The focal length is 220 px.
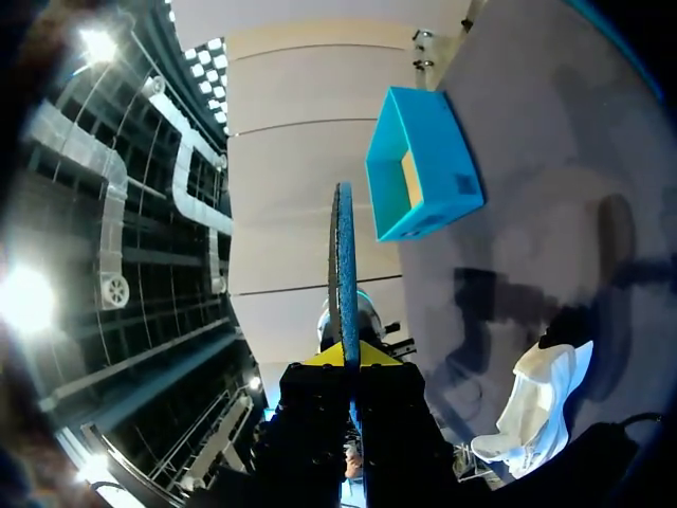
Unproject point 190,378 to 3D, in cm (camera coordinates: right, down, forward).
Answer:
(-353.2, 256.2, 336.2)

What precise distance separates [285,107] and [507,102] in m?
1.863

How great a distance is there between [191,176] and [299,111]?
4275mm

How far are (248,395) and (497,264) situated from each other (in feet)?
24.320

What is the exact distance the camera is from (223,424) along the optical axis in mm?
3846

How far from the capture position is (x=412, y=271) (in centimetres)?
82.0

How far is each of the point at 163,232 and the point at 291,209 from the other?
3848mm

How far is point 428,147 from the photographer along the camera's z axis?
366 mm

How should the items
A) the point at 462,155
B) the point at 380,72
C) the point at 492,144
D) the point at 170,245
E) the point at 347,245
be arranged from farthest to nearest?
1. the point at 170,245
2. the point at 380,72
3. the point at 462,155
4. the point at 492,144
5. the point at 347,245

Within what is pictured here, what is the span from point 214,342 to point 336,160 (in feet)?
18.046

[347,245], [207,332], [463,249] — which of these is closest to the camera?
[347,245]

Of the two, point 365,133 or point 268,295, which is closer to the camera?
point 268,295

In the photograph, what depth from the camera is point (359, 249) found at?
5.789 ft

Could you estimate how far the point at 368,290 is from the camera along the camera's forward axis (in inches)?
67.04

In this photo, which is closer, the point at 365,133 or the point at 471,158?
the point at 471,158

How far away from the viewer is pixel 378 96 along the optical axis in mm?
1598

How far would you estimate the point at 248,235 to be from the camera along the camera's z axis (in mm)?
1728

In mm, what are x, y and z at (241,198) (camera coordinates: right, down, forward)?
(-969, -536, 1706)

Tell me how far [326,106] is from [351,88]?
0.939 ft

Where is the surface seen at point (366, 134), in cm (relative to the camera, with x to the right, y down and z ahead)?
(11.3, -109.6, 172.9)

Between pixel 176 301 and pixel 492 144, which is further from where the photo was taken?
pixel 176 301

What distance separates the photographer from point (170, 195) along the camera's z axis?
11.048ft

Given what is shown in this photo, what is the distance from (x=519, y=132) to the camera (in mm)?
235
